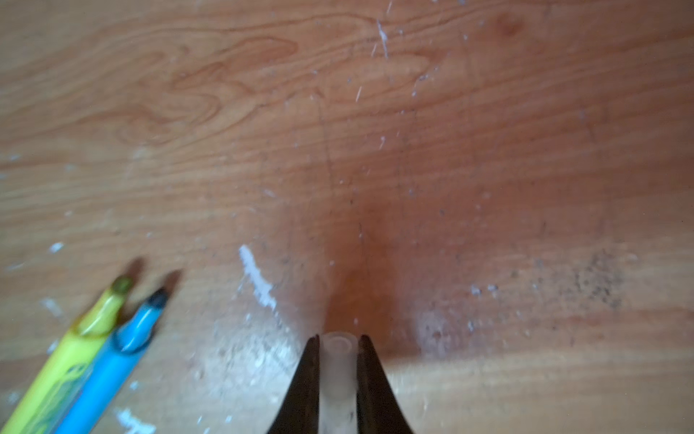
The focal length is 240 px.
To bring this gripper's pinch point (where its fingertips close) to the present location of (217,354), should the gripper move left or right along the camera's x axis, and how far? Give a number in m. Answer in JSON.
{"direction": "left", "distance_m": 0.053}

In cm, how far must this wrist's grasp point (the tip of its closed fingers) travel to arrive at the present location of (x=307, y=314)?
1.8

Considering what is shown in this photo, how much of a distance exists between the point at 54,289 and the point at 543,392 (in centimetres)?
22.0

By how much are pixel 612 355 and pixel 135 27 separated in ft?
0.758

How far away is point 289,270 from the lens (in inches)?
4.07

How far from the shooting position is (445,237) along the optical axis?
0.099 m

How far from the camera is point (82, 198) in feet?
0.348

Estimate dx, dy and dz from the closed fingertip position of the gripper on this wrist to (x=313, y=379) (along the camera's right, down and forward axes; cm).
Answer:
(-0.6, -0.8, -2.9)

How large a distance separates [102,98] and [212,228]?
2.68 inches

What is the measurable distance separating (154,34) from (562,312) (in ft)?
0.645

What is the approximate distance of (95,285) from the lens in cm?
10.9

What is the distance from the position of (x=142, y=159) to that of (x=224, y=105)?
42 mm

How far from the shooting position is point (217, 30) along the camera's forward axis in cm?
9.7

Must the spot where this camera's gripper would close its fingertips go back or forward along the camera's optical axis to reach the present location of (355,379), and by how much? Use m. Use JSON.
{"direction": "back", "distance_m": 0.024}

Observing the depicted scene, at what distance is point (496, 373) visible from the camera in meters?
0.103

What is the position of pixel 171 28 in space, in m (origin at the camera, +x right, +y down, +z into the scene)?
(-0.067, -0.068, 0.098)

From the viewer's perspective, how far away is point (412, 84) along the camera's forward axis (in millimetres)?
94

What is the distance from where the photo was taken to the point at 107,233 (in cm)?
10.7

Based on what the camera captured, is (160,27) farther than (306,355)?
Yes

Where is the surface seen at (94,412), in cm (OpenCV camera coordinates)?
(-10.4, 8.1, 10.3)

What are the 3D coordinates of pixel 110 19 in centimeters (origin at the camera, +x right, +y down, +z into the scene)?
(-9.3, -7.3, 9.9)

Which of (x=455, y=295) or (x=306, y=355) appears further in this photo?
(x=455, y=295)

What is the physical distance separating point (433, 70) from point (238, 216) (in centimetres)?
9.5

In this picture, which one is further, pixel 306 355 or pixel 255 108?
pixel 255 108

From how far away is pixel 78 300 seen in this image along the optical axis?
110 mm
